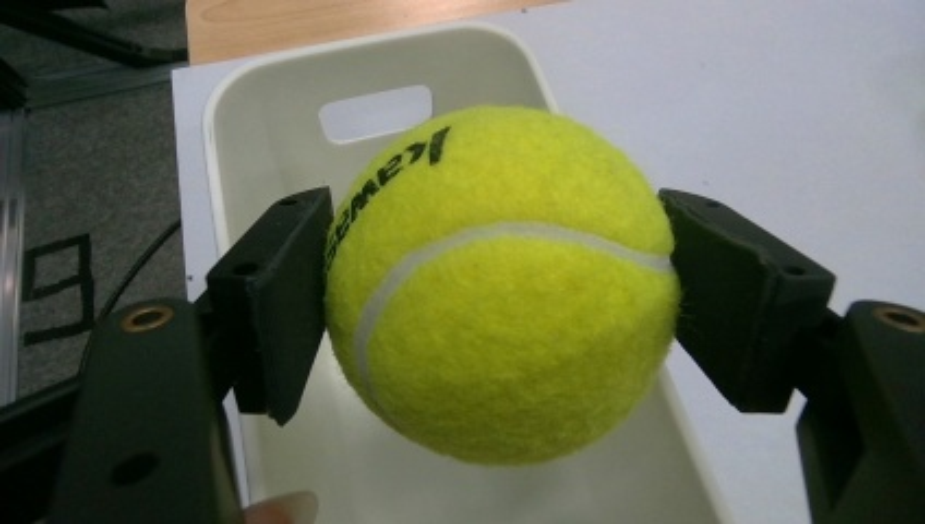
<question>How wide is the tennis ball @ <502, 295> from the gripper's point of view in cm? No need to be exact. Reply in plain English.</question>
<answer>To fit around the tennis ball @ <502, 295>, the fingers should spread 7 cm.</answer>
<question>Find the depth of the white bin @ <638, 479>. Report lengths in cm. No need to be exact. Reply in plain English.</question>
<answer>Relative to the camera, the white bin @ <638, 479> sits at a depth of 13 cm.</answer>
